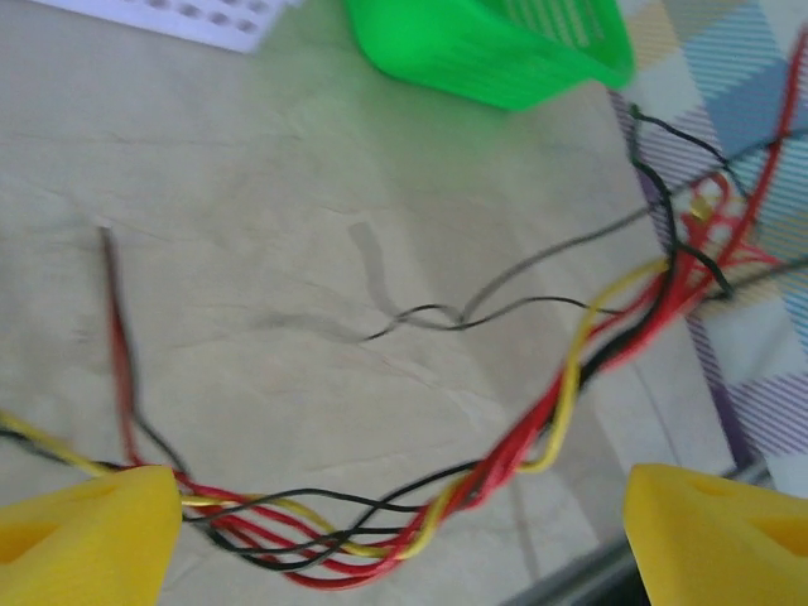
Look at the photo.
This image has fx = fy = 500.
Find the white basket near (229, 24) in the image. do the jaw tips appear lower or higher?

lower

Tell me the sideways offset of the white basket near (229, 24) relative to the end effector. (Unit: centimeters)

left: 8.8 cm

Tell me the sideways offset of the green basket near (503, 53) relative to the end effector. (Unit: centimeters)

right: 7.0 cm

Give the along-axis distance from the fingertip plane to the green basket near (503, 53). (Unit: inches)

11.6 in

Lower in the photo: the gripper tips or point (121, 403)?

the gripper tips

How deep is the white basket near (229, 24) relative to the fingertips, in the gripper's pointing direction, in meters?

0.226 m

